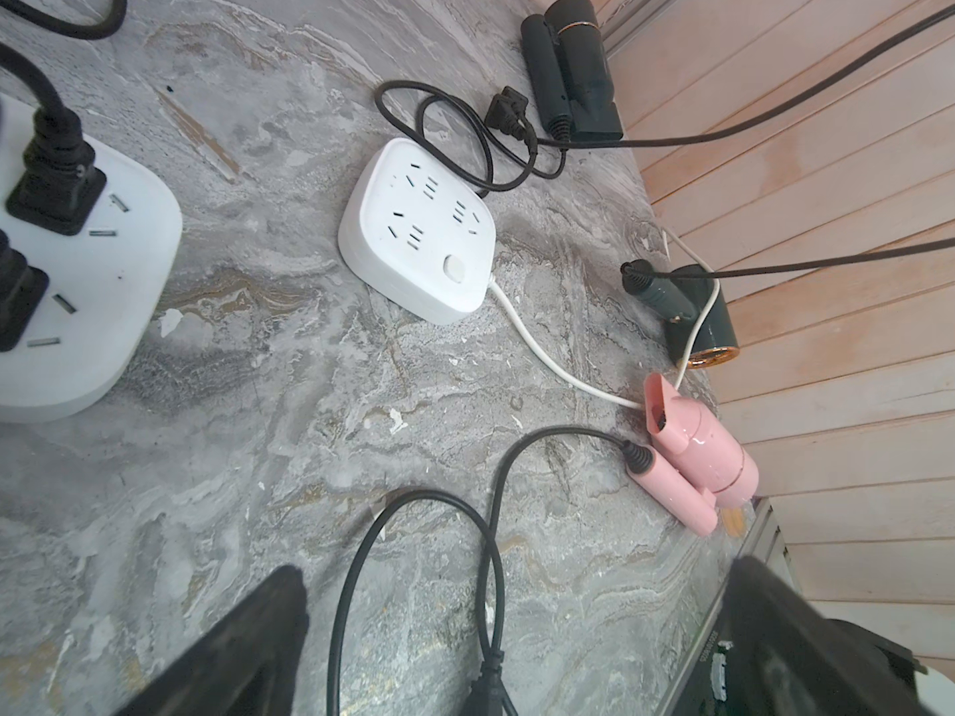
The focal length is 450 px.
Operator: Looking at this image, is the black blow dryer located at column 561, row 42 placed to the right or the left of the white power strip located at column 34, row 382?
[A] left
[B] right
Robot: B
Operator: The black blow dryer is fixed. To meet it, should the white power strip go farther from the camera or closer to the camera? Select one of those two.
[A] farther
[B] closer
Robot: A
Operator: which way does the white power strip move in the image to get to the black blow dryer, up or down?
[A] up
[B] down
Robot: A
